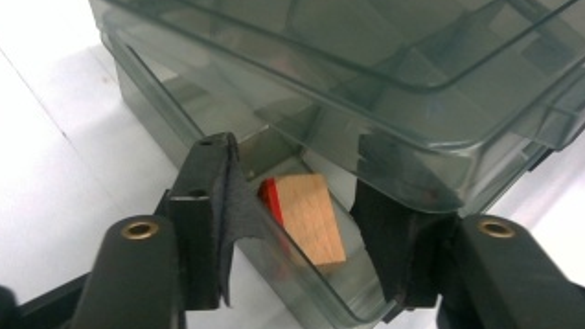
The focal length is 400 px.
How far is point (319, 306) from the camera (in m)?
0.110
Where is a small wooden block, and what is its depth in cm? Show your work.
Location: (293, 195)
Endpoints: (284, 176), (344, 260)
Apparent size = √((344 - 284)² + (260 - 176)²) = 103 px
Real size ≈ 3.7 cm
Distance = focal length × real size / apparent size = 400 × 3.7 / 103 = 14.4 cm
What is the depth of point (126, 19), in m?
0.119
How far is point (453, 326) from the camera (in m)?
0.074
